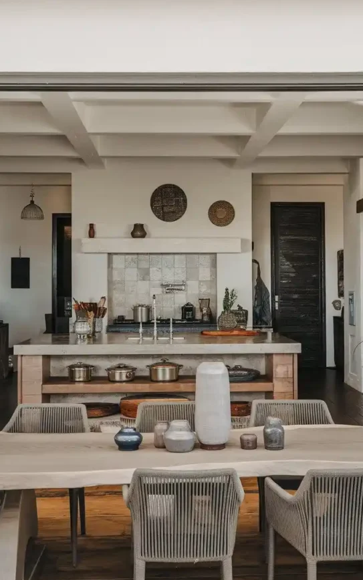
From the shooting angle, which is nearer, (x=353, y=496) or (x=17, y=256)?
(x=353, y=496)

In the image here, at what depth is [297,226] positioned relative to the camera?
35.7 ft

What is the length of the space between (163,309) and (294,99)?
459 centimetres

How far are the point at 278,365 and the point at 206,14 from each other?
3192 mm

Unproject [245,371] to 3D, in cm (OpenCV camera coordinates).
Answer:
(52, 66, 541)

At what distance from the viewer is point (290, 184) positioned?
10.5 m

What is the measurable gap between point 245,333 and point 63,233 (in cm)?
569

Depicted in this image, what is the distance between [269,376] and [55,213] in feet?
21.7

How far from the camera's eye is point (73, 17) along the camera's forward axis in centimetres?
275

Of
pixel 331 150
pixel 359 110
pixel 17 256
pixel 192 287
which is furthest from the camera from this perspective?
pixel 17 256

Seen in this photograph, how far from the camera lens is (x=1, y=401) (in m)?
8.01

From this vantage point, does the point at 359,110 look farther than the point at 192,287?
No

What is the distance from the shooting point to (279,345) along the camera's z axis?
5316 millimetres

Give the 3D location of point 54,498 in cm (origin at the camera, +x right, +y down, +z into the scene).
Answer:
(-87, 144, 456)

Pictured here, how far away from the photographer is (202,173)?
9043 mm

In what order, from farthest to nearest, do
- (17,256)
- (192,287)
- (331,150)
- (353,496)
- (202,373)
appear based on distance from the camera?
(17,256), (192,287), (331,150), (202,373), (353,496)

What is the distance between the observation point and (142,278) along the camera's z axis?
9.28 metres

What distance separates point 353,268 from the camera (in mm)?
8796

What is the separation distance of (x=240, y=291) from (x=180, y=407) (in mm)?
5463

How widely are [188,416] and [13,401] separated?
470 centimetres

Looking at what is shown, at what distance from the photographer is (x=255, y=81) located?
9.26 ft

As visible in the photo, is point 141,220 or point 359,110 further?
point 141,220

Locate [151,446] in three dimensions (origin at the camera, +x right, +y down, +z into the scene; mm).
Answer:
(-142, 742, 3141)
